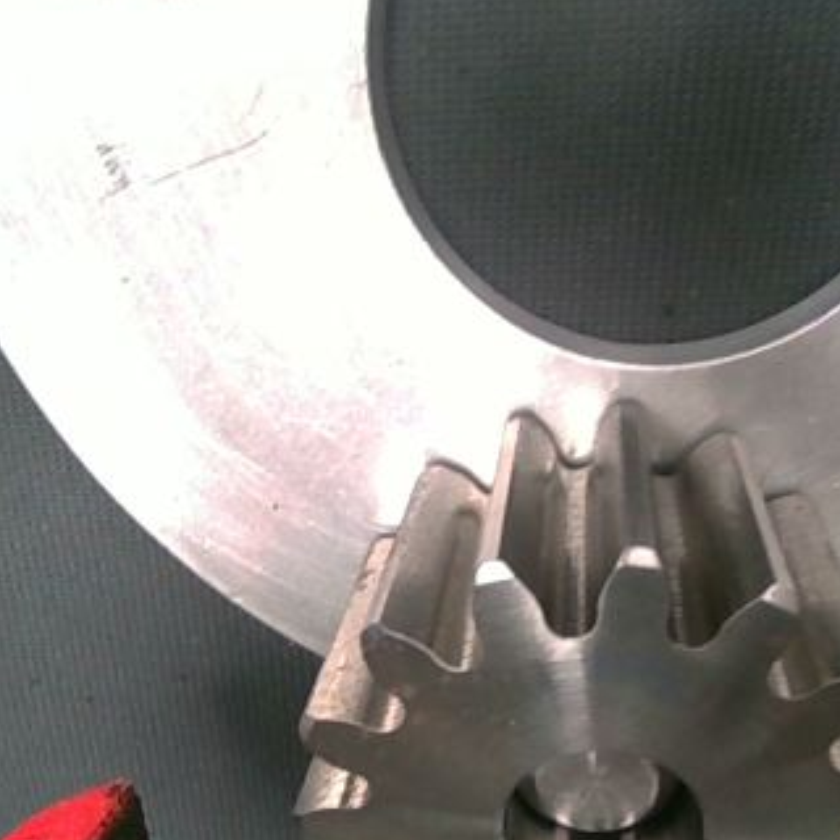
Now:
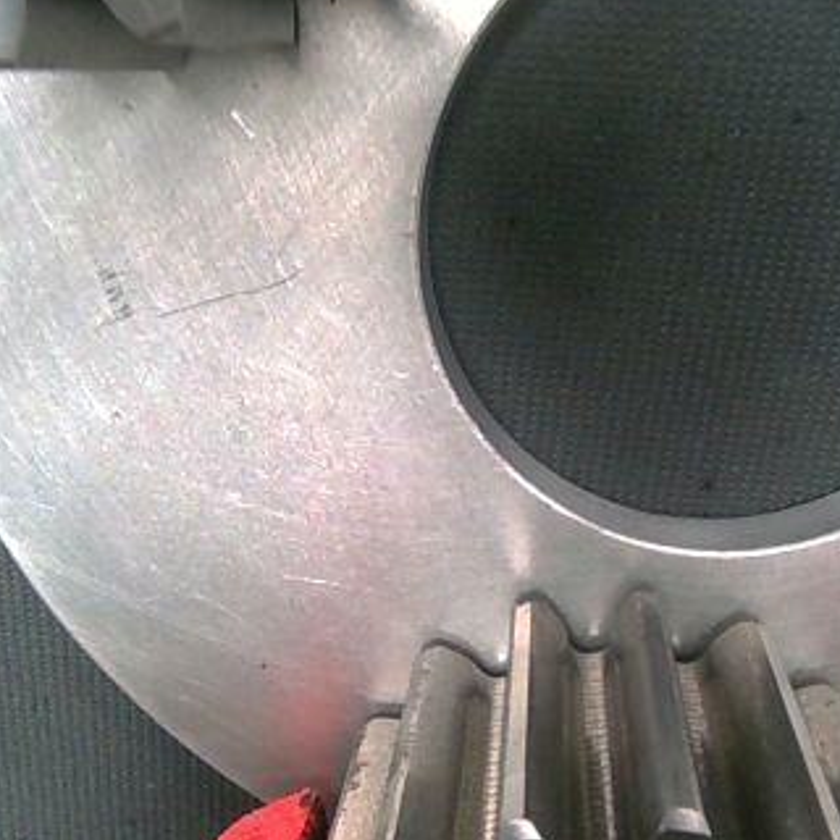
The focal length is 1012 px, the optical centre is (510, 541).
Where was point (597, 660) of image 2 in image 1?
[581, 473]
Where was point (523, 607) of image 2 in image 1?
[512, 423]
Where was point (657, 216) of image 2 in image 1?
[593, 51]
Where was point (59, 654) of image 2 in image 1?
[104, 520]
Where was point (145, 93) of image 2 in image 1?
out of view
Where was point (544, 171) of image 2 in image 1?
[484, 18]
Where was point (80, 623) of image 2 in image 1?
[114, 477]
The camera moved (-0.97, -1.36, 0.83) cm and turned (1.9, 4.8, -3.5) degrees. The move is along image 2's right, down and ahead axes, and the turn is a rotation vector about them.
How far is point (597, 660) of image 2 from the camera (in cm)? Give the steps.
Same point in image 1: (581, 473)
Lens distortion: small
Corrected for the turn = (581, 473) rotated by (-1.9, -4.8, 3.5) degrees = (499, 509)
Parallax in y = 509 - 660 = -151 px
Pixels from centre = 509 - 541 = -32 px
Depth = (focal length * move down - pixels from centre * move ahead) / parallax = (1012 * (-1.36) - (-32) * 0.83) / (-151) = (-1376.32 - (-26.56)) / (-151) = -1349.76 / (-151) = 8.9 cm
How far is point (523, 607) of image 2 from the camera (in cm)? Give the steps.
Same point in image 1: (512, 423)
Lens distortion: small
Corrected for the turn = (512, 423) rotated by (-1.9, -4.8, 3.5) degrees = (433, 454)
Parallax in y = 454 - 607 = -153 px
Pixels from centre = 454 - 541 = -87 px
Depth = (focal length * move down - pixels from centre * move ahead) / parallax = (1012 * (-1.36) - (-87) * 0.83) / (-153) = (-1376.32 - (-72.21)) / (-153) = -1304.11 / (-153) = 8.5 cm
